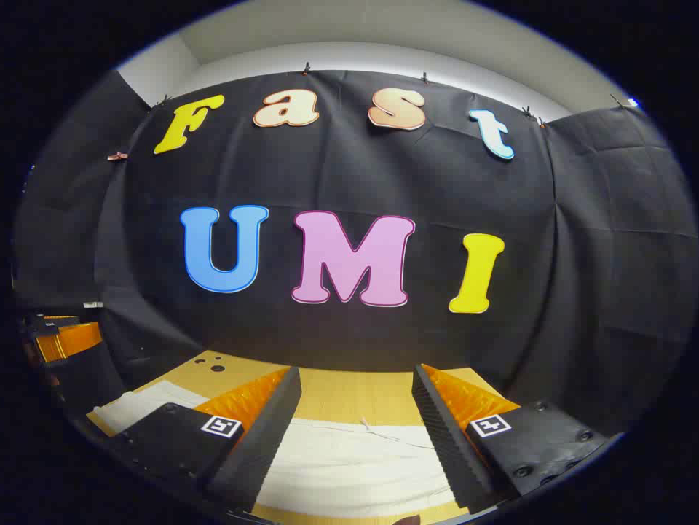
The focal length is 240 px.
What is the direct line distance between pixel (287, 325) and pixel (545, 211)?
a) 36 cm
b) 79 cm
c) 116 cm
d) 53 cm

c

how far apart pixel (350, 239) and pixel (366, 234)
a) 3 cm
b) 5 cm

b

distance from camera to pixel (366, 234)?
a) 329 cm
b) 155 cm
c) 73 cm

c

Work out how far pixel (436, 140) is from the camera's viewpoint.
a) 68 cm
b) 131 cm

a

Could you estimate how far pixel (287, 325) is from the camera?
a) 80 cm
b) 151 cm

a

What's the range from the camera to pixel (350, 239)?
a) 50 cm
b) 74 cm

b

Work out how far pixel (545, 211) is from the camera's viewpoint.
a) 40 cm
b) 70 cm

b

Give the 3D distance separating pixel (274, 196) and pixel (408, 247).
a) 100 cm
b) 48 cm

b

